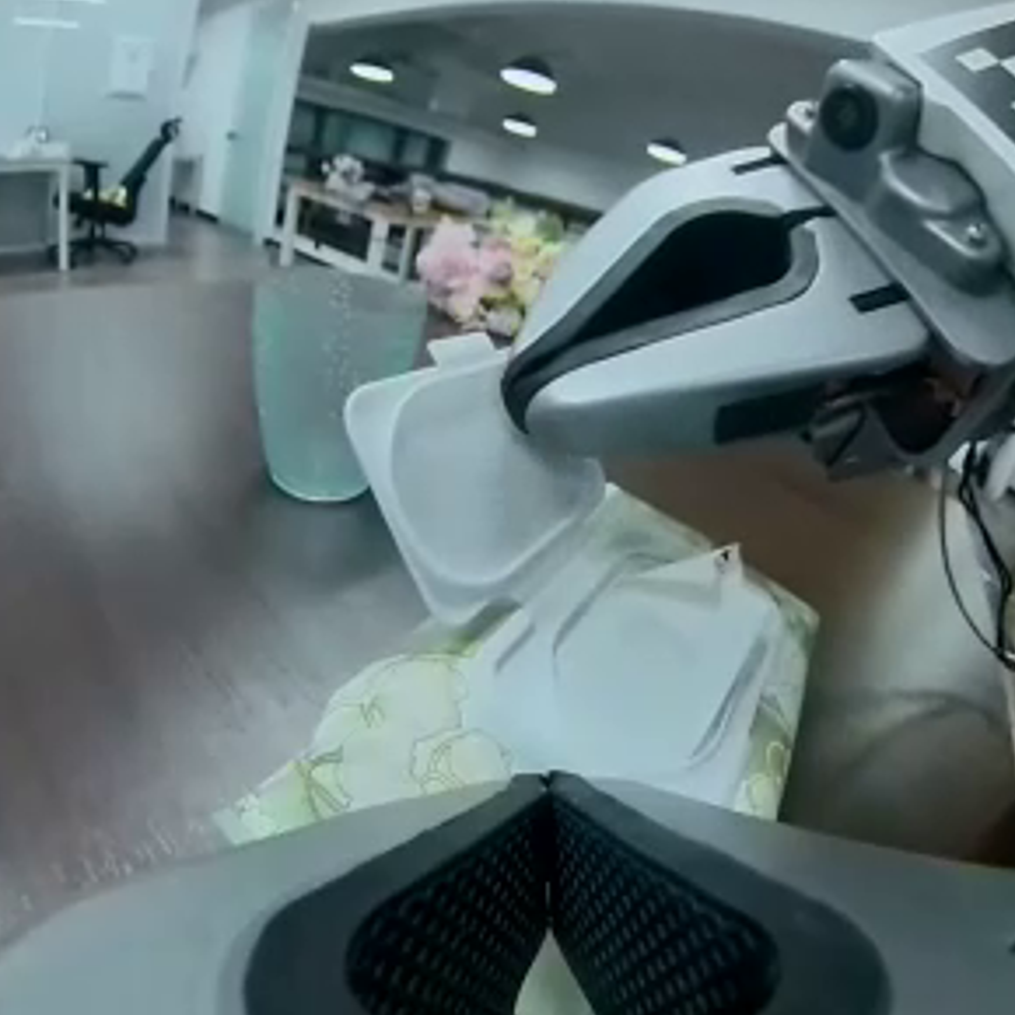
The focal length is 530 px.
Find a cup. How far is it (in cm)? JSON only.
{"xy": [327, 334], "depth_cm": 20.0}
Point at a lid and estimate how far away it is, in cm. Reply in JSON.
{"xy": [484, 516], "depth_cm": 13.5}
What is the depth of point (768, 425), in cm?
12.9
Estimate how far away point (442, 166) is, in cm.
430.3
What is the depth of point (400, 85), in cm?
401.5
